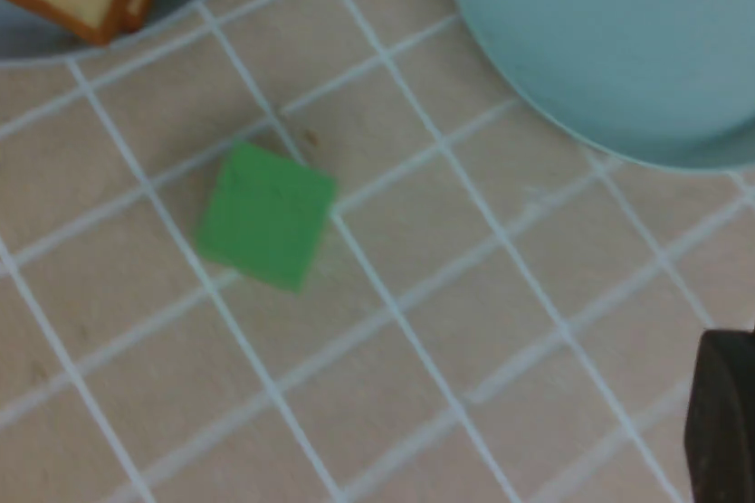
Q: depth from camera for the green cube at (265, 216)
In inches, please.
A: Roughly 10.0 inches.
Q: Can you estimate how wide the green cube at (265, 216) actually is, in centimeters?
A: Roughly 3.5 centimeters.
